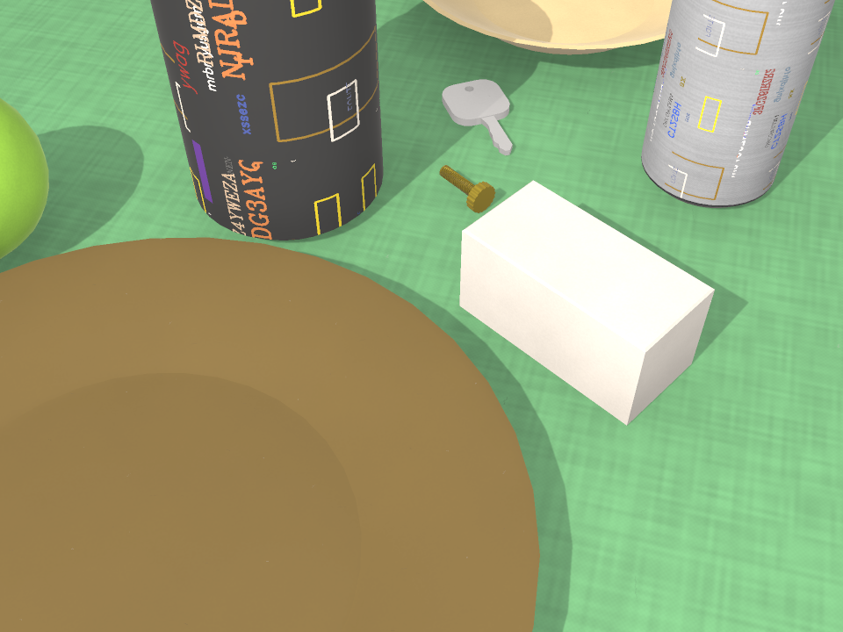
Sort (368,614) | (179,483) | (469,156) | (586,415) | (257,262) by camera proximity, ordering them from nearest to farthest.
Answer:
(368,614) → (179,483) → (586,415) → (257,262) → (469,156)

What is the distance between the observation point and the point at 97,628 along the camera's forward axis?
0.880ft

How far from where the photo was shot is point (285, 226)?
0.362 meters

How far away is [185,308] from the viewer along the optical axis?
33.6 centimetres

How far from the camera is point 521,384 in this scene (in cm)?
32.8

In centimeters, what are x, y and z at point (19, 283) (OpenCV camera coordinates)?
(-13.7, -1.1, 33.6)

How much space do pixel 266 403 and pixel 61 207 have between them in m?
0.136

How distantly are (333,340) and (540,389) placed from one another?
0.071 metres

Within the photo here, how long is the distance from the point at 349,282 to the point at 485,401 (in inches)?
2.64

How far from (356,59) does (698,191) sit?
0.141 m

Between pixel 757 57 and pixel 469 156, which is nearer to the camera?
pixel 757 57

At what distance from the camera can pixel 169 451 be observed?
12.06 inches

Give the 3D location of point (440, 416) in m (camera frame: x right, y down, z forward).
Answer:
(0.006, 0.031, 0.302)

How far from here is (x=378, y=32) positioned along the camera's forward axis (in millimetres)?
470

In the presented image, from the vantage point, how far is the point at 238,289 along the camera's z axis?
0.339 meters

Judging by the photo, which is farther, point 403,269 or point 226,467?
point 403,269

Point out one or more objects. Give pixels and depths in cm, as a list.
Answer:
- key [479, 108]: 42.4 cm

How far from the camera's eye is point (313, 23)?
305 mm
